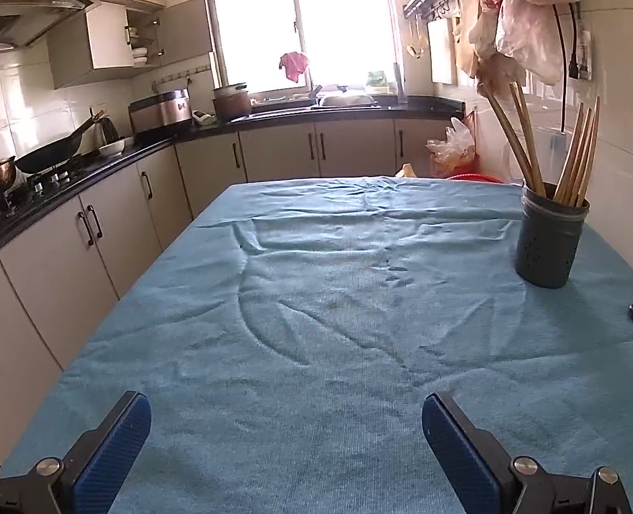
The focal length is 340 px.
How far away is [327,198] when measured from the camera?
57.0cm

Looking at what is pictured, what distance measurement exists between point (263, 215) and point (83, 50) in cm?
151.1

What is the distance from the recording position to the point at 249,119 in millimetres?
1575

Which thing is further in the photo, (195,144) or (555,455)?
(195,144)

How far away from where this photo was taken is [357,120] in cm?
144.9

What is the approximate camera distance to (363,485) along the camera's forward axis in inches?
6.11

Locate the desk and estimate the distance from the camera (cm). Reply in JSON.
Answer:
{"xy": [290, 507], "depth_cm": 14.4}

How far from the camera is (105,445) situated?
6.6 cm

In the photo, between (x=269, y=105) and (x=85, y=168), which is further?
(x=269, y=105)

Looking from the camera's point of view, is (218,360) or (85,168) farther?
(85,168)

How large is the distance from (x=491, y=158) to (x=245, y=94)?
4.489 ft

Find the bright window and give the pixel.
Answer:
(300, 13)

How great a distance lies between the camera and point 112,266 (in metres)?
1.078

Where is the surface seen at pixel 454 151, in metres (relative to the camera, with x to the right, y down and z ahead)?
(0.560, -0.439, 1.238)

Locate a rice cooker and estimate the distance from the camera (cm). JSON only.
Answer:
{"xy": [159, 110], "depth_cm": 143.3}

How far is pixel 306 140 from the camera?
1.511 m

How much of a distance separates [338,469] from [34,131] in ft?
5.954

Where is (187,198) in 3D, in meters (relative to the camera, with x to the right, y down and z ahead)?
(-0.681, -0.329, 1.688)

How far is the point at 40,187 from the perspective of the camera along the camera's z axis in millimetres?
842

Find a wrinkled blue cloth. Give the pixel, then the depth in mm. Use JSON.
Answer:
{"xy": [316, 317], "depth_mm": 296}

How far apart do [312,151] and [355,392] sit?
1.444 m

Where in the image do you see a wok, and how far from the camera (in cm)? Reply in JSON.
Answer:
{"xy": [55, 151], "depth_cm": 96.0}
